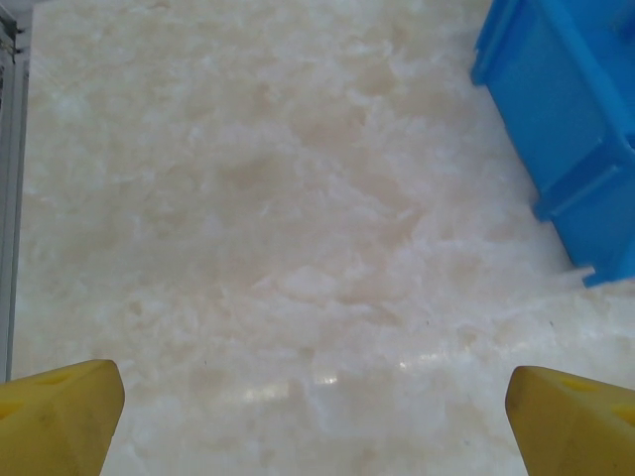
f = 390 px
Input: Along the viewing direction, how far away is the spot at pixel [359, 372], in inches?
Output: roughly 11.6 in
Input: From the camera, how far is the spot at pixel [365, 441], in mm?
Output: roughly 279 mm
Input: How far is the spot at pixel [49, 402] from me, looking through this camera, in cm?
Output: roughly 6.8 cm
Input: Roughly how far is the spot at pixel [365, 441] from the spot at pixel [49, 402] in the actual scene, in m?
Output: roughly 0.256 m
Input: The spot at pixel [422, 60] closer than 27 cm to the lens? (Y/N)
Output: N
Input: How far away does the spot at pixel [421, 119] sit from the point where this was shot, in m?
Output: roughly 0.352 m
